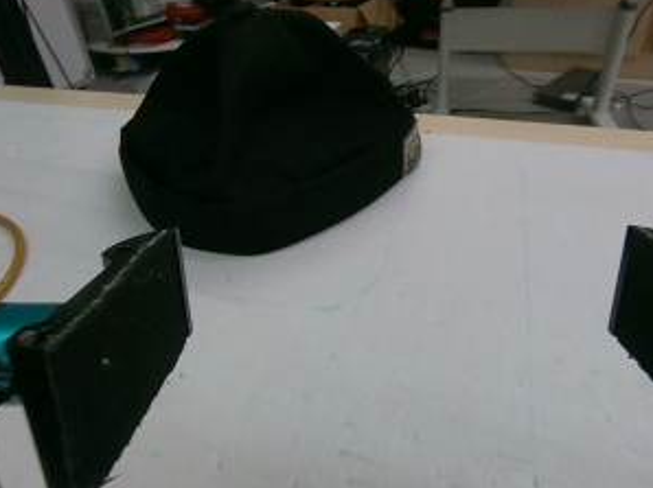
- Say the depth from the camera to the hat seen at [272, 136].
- 0.268 m from the camera.
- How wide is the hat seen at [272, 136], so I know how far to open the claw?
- Maybe 0.161 m.
